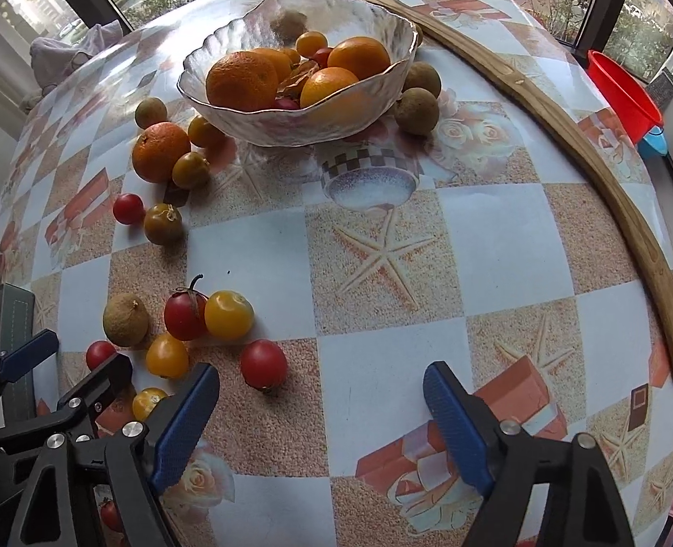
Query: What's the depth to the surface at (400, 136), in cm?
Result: about 15.1 cm
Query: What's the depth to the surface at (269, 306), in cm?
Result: about 13.4 cm
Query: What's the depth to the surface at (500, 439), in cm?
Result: about 6.4 cm
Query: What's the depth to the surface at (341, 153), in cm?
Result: about 15.2 cm
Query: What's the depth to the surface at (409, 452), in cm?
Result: about 10.9 cm
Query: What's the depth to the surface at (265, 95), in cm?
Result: about 12.0 cm
